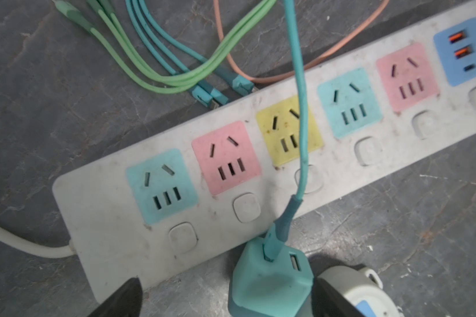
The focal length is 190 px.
in-plane offset from the tool axis to the long power strip seen at (107, 227) - Left 7 cm, up 1 cm.
viewer distance to the long power strip seen at (107, 227) - 11 cm.
